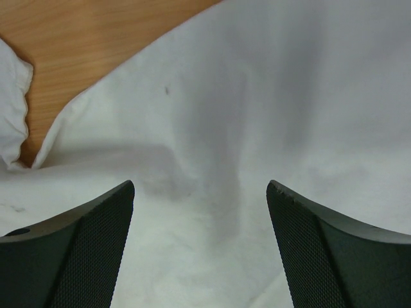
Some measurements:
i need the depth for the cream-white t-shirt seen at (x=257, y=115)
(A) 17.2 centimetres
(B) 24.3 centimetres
A
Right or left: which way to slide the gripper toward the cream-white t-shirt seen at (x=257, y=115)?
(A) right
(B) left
A
